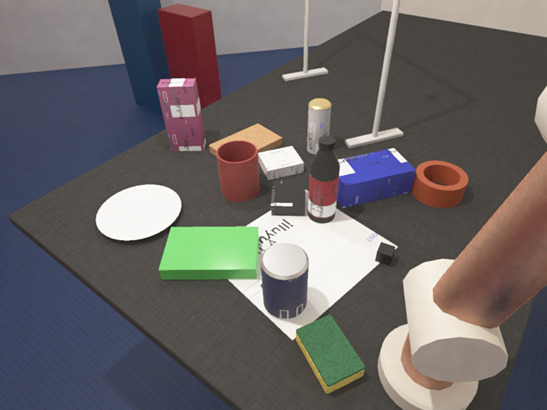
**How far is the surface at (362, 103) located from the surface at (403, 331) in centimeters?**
80.1 centimeters.

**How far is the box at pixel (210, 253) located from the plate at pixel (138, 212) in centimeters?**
23.0 centimeters.

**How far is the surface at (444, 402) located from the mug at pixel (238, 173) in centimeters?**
53.5 centimeters.

